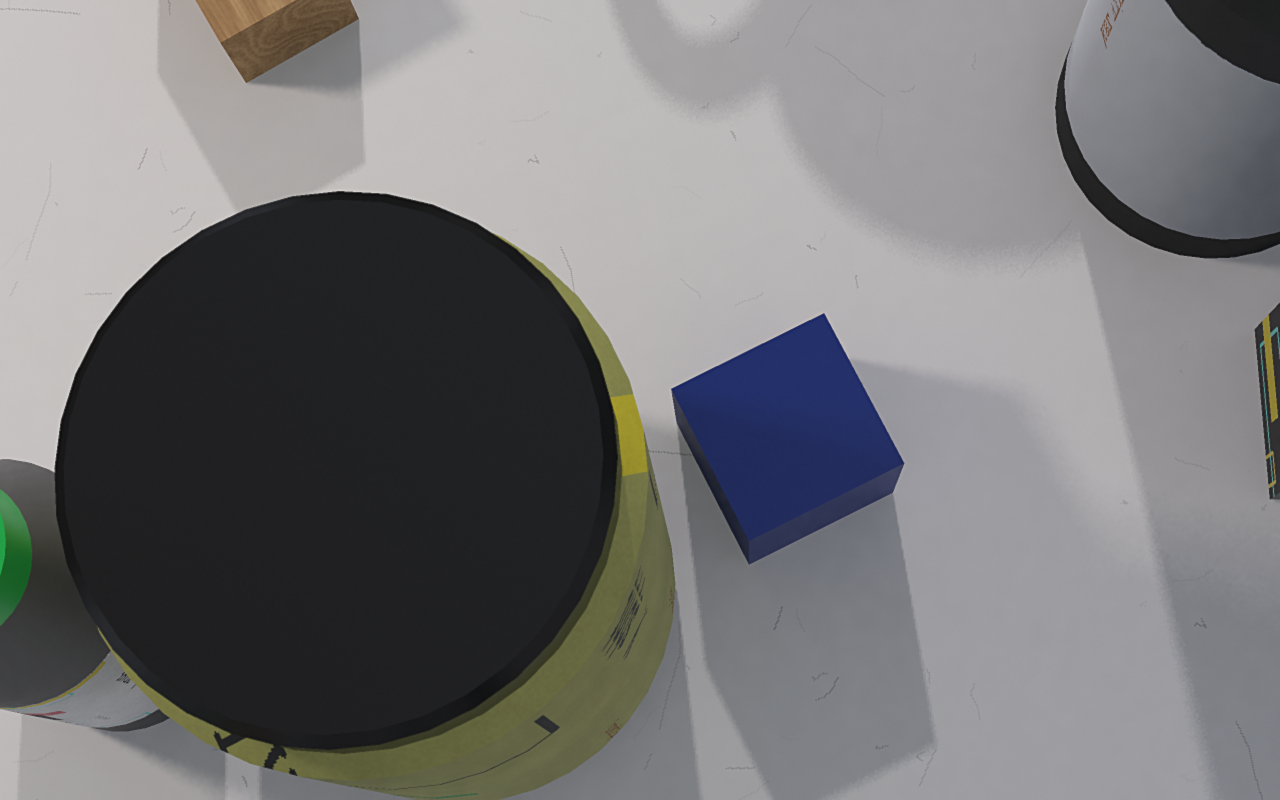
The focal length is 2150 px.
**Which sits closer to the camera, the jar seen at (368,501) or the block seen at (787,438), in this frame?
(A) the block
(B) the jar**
B

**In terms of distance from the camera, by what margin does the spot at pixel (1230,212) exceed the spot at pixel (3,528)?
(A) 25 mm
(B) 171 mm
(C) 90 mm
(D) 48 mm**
C

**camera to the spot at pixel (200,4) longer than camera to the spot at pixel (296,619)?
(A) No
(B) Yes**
B

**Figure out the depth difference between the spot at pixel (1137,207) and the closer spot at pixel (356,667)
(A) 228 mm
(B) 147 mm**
B

